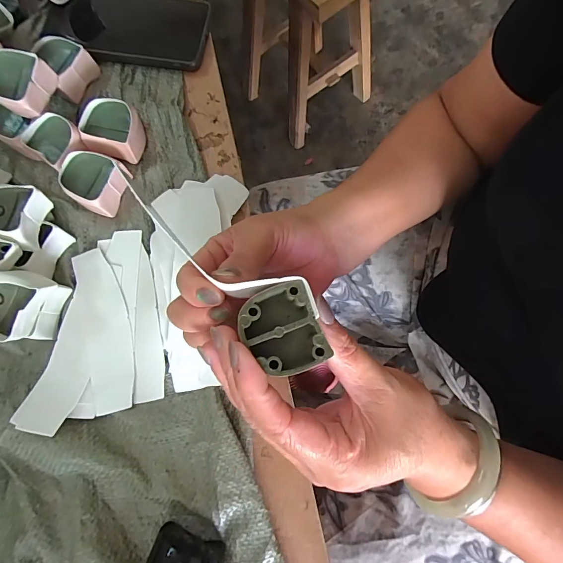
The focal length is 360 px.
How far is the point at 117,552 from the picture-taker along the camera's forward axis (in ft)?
0.826

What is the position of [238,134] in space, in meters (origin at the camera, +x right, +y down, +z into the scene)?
(-0.135, -0.457, 1.120)

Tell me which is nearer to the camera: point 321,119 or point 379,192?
point 379,192

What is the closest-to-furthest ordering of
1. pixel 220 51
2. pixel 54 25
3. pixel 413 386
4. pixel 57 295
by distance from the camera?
1. pixel 413 386
2. pixel 57 295
3. pixel 54 25
4. pixel 220 51

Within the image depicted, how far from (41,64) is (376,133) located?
97.9cm

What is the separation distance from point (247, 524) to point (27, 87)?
1.266 feet

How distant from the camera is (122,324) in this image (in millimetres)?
295

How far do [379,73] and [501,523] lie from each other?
1.246 m

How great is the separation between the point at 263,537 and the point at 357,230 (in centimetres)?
22.8

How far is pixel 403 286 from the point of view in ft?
1.396

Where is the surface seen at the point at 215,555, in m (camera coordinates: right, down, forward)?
(-0.045, 0.187, 0.245)

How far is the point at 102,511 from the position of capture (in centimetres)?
26.1

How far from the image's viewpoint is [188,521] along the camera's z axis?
262 millimetres

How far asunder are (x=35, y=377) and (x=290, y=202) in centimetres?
30.3

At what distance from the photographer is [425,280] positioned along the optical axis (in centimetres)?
39.8

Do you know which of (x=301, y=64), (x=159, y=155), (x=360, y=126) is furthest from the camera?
(x=360, y=126)

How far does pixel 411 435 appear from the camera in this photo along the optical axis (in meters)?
0.188

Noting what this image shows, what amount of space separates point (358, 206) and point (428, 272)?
6.52 inches

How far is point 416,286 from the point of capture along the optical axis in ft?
1.382

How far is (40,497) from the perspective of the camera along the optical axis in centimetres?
25.6

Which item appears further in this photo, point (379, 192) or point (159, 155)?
point (159, 155)

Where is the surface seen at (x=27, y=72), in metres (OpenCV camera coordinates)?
(-0.213, -0.175, 0.301)
